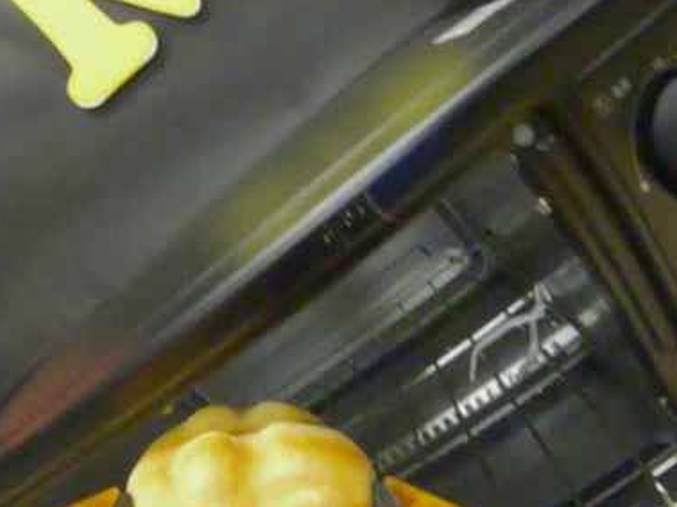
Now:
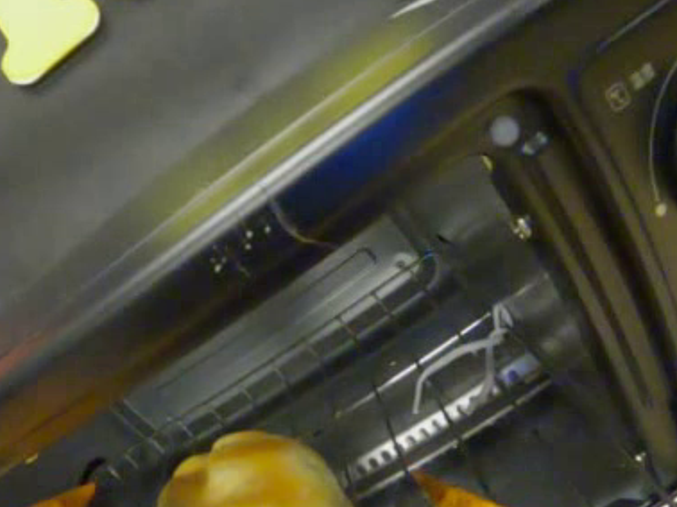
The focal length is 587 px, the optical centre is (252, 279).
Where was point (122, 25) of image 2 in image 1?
[179, 48]
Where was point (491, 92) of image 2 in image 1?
[511, 108]
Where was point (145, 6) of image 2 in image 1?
[199, 29]
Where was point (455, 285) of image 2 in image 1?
[503, 274]
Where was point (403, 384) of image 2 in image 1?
[460, 358]
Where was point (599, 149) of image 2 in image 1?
[592, 144]
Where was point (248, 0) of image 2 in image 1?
[296, 21]
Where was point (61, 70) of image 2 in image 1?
[124, 93]
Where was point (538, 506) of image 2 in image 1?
[584, 458]
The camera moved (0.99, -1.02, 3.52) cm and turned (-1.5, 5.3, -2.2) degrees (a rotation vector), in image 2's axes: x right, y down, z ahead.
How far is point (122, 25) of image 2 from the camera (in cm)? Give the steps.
Match in image 1: (179, 48)
Lens distortion: too large to triangulate
Depth ≈ 48.5 cm
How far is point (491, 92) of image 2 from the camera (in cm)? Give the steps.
Match in image 1: (511, 108)
Lens distortion: too large to triangulate
Depth ≈ 7.6 cm
